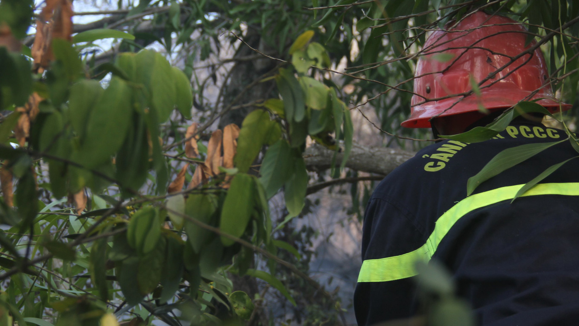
<question>how wide would u say the red helmet seen at (478, 63) is
Reply in plain English.</question>
<answer>The breadth of the red helmet seen at (478, 63) is about 0.24 metres.</answer>
<question>What is the distance between the dark navy uniform jacket seen at (532, 305) and the red helmet seen at (478, 63), measured point to point? Reply in plain English.</question>
<answer>The distance from the dark navy uniform jacket seen at (532, 305) to the red helmet seen at (478, 63) is 0.56 metres.</answer>
<question>what is distance of the red helmet seen at (478, 63) to the camera
Reply in plain English.</question>
<answer>The z-distance from the camera to the red helmet seen at (478, 63) is 1.55 metres.</answer>
